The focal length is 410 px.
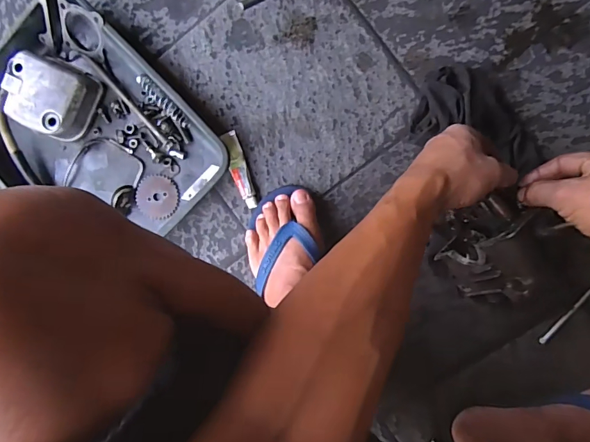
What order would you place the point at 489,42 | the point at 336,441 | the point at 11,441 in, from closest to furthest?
the point at 11,441, the point at 336,441, the point at 489,42

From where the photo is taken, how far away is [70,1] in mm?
520

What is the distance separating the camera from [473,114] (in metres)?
0.499

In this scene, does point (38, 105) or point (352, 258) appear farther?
point (38, 105)

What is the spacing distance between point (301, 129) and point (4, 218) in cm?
42.8

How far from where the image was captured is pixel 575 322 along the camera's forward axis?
0.533 m

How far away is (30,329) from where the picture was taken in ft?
0.511

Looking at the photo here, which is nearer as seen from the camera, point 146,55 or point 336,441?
point 336,441

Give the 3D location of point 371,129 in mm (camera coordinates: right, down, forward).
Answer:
(102, -123, 547)

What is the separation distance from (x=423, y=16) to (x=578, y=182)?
0.305 metres

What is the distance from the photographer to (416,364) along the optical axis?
569 millimetres

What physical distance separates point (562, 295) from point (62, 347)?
567 mm

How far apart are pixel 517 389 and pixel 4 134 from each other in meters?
0.779

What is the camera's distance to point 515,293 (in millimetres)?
410

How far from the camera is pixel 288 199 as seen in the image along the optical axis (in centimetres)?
54.4

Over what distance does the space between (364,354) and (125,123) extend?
0.481m

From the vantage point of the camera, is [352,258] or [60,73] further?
[60,73]

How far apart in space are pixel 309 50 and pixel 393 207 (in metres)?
0.319

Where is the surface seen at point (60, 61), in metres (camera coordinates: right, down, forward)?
(-0.334, -0.227, 0.556)

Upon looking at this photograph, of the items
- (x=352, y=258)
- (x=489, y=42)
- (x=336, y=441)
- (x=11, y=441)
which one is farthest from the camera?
(x=489, y=42)

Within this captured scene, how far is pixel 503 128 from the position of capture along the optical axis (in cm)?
51.4

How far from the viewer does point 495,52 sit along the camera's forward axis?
0.526 metres

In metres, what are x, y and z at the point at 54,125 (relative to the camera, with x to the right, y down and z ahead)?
(-0.328, -0.131, 0.535)
